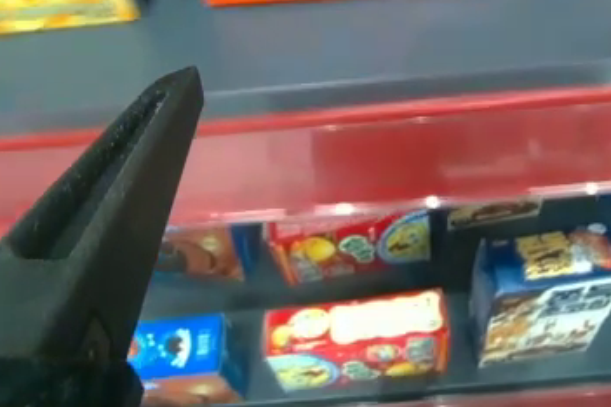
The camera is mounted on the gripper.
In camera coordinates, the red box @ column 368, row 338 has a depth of 43.1 cm.
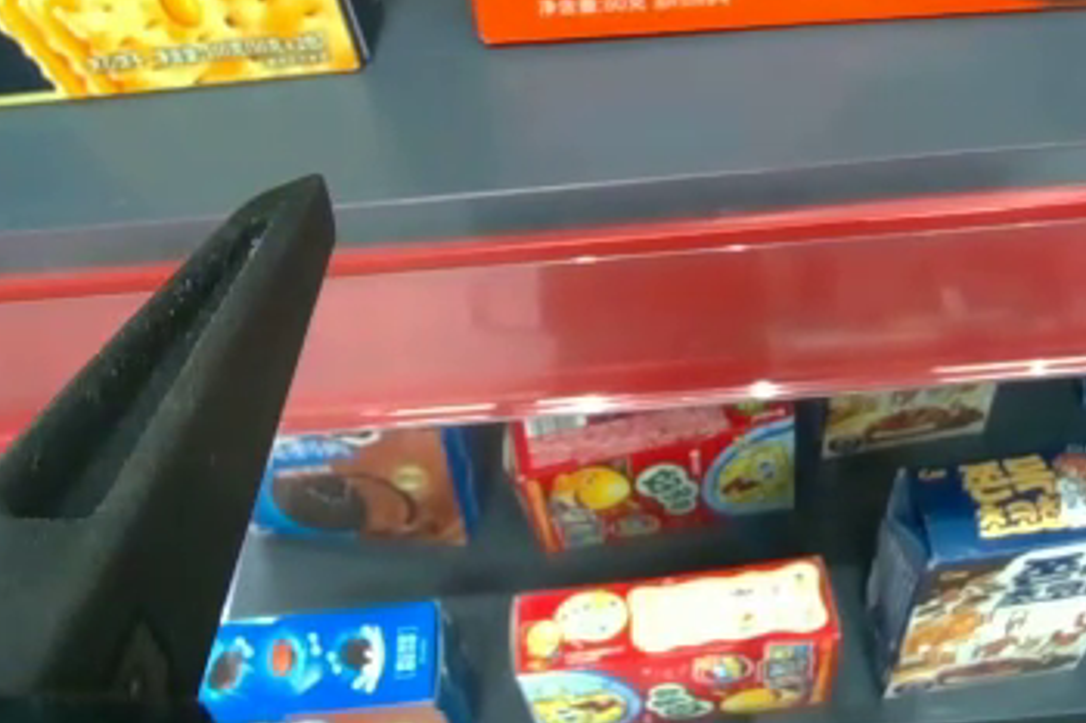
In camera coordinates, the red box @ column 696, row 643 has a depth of 43.9 cm.
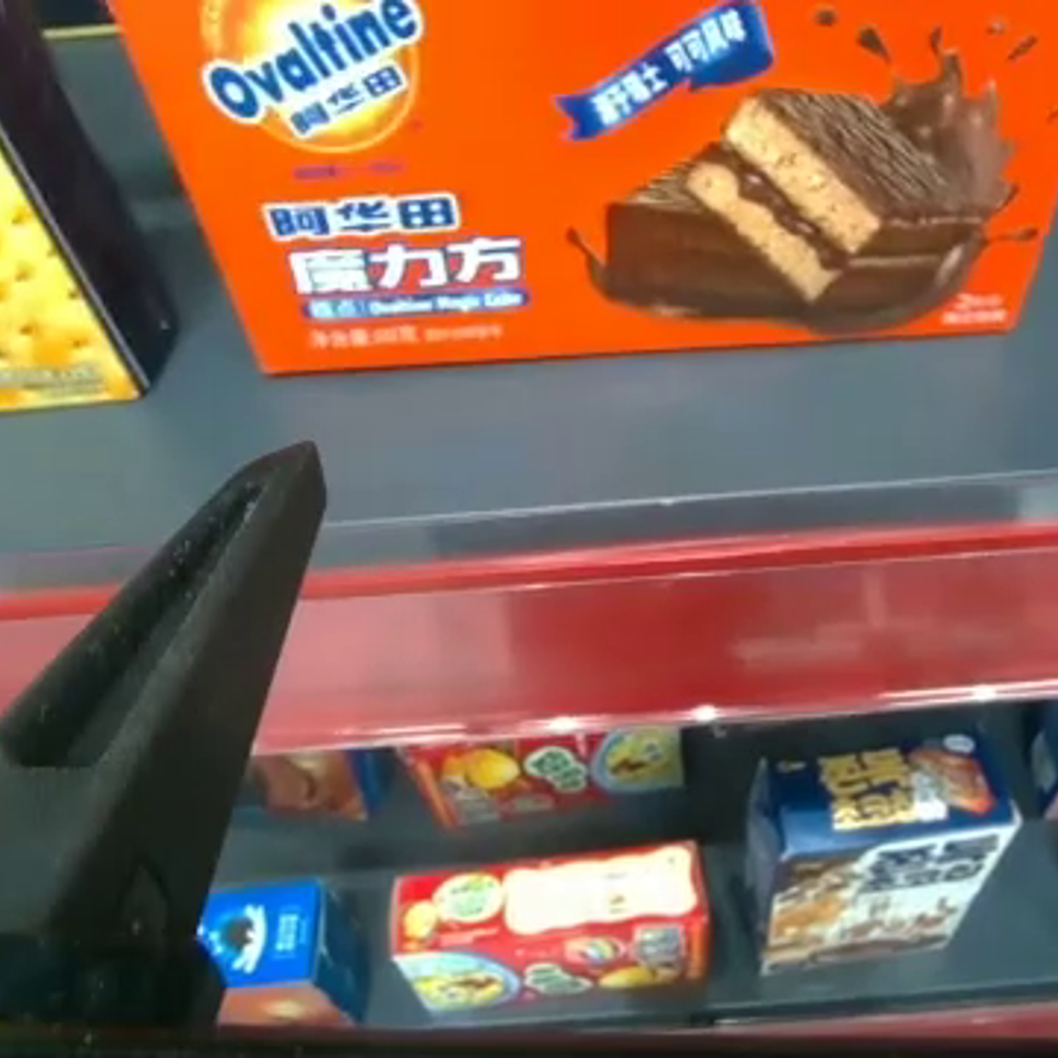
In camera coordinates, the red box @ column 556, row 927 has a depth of 42.7 cm.
